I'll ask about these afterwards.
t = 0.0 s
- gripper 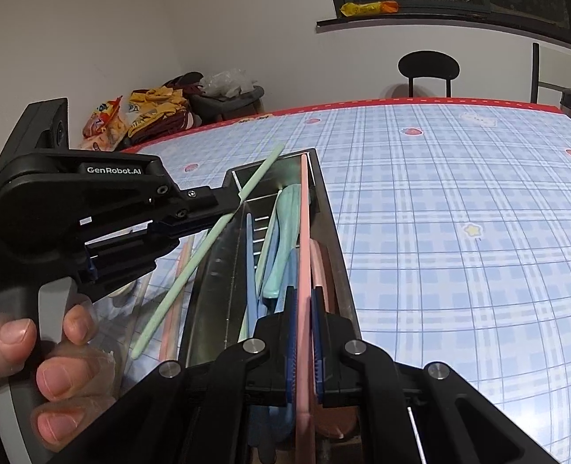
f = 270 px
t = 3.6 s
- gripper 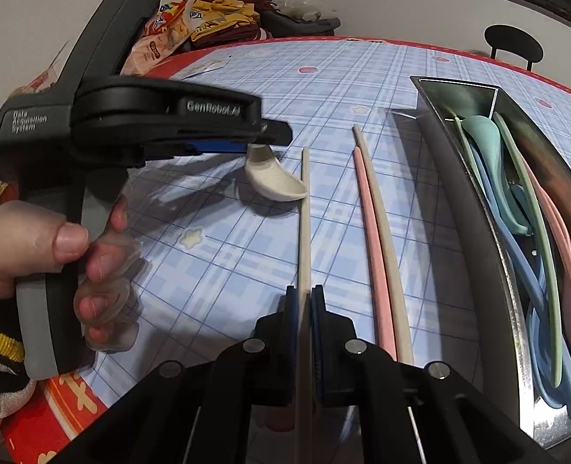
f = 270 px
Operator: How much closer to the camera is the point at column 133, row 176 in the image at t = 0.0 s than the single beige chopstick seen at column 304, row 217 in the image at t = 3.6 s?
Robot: 67 millimeters.
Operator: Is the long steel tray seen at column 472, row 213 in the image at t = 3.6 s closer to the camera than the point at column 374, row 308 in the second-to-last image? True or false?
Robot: True.
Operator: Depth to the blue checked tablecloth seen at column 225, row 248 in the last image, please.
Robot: 163 millimeters.
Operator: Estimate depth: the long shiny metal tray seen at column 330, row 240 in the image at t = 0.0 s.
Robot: 171 millimeters.
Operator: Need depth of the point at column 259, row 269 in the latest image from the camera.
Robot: 149 millimeters.
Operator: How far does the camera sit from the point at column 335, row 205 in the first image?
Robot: 257 millimeters.
